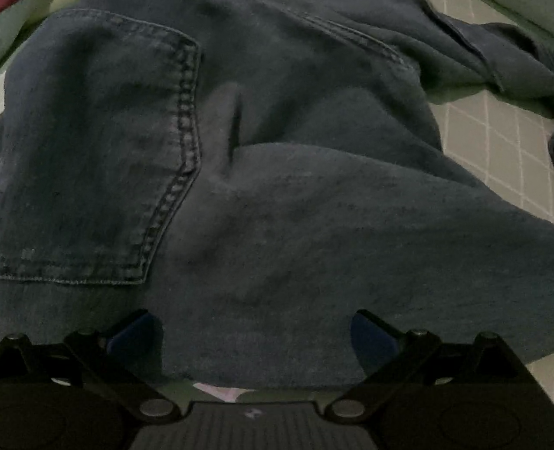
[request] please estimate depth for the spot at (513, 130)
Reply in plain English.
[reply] 20 centimetres or so.
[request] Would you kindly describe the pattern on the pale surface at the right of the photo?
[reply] It has thin, light lines crossing to form a checked grid.
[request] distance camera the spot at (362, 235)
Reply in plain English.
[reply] 14 centimetres from the camera.
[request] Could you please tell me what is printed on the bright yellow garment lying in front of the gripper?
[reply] The garment is dark grey, not yellow.
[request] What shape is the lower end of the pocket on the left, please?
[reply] It has a straight bottom edge with an angled corner on its right side.
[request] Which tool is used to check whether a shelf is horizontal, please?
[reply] A spirit level
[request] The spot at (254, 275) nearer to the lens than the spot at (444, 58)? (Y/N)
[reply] Y
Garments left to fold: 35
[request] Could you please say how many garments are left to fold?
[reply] 35 garments
